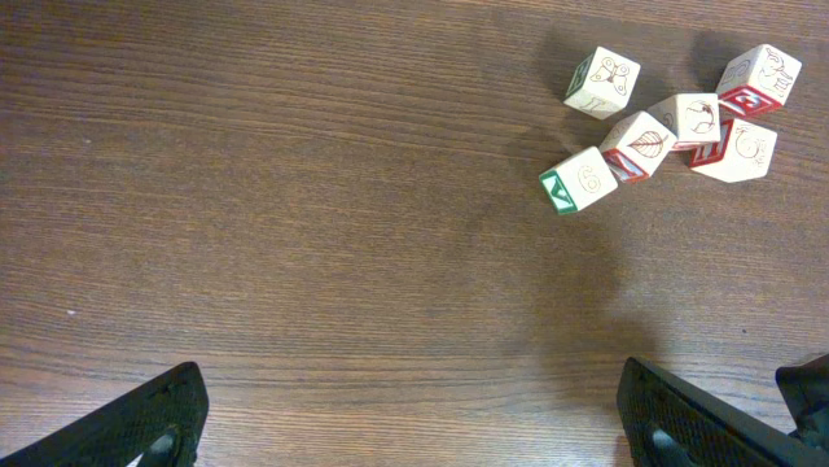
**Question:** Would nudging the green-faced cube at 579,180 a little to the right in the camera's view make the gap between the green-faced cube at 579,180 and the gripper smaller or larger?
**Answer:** larger

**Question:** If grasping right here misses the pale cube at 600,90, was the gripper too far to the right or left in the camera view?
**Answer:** left

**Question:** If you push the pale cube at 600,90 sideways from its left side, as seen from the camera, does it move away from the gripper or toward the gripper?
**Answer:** away from the gripper

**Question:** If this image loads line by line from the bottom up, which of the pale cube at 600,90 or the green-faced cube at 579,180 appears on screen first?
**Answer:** the green-faced cube

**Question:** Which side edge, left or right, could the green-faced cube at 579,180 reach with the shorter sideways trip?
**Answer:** right

